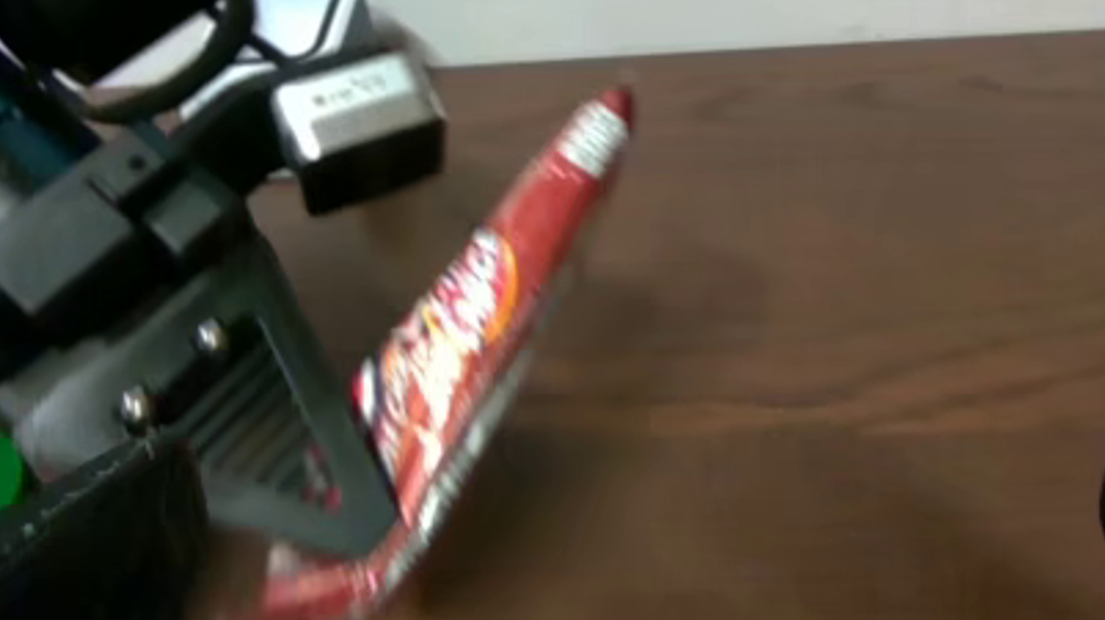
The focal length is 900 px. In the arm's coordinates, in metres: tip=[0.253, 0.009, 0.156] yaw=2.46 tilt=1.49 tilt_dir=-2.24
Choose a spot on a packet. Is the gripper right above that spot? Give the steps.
Packet: pixel (461, 365)
Where the gripper would land: below the image
Gap right in the image ~ -0.052 m
Gap up in the image ~ 0.104 m
Image right, in the arm's axes = (cos(yaw), sin(yaw)) = (cos(2.46), sin(2.46)) = (-0.777, 0.630)
Image up, in the arm's axes = (-sin(yaw), cos(yaw)) = (-0.630, -0.777)
Move = gap right * image right + gap up * image up = -0.052 * (-0.777, 0.630) + 0.104 * (-0.630, -0.777) = (-0.025, -0.114) m
Goal = tip + move = (0.253, 0.009) + (-0.025, -0.114) = (0.228, -0.105) m
Distance to move = sqrt((-0.025)**2 + (-0.114)**2) = 0.117 m
Lined up (within 0.02 m)? 0.117 >= 0.02, so no
